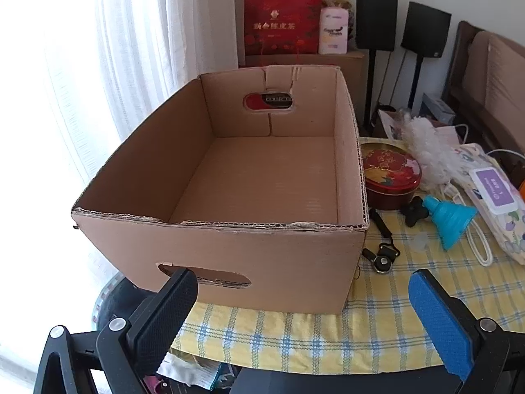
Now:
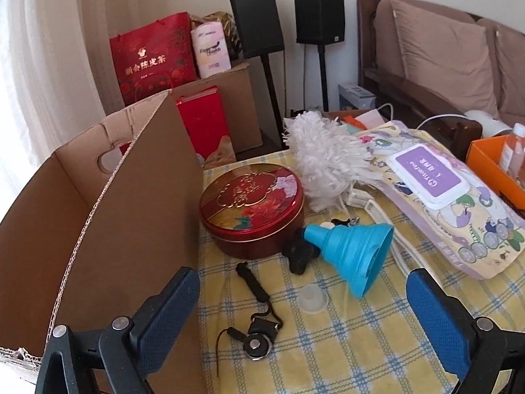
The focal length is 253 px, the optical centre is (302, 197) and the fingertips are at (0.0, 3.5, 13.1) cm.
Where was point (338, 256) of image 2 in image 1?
[443, 220]
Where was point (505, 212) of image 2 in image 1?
out of view
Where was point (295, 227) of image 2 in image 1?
[412, 196]
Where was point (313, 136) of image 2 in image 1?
[429, 138]
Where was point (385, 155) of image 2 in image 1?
[468, 167]
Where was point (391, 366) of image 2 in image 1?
[459, 296]
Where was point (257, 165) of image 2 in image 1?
[391, 146]
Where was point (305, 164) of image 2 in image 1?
[421, 155]
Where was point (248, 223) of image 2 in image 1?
[390, 182]
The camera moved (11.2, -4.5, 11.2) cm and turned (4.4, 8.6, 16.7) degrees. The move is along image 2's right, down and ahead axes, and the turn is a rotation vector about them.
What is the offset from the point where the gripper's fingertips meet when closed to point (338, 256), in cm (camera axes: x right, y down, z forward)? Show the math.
Same point in image 1: (443, 220)
Lens distortion: too large to triangulate
Depth ≈ 19.6 cm
Right of the camera = (x - centre x) * depth / focal length = (338 - 302) * 19.6 / 253 = 2.8 cm
Down from the camera = (y - centre y) * depth / focal length = (256 - 197) * 19.6 / 253 = 4.6 cm
Offset = (right, down, depth) - fingertips = (2.8, 4.6, 19.6) - (0.0, 3.5, 13.1) = (2.8, 1.1, 6.5) cm
Between the fingers? no
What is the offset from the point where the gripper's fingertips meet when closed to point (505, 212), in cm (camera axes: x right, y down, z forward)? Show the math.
Same point in image 1: out of view, so can't triangulate
Depth ≈ 23.2 cm
Right of the camera ≈ 24.4 cm
Down from the camera ≈ 1.8 cm
Offset = (right, down, depth) - fingertips = (24.4, 1.8, 23.2) - (0.0, 3.5, 13.1) = (24.4, -1.7, 10.1) cm
Between the fingers? no
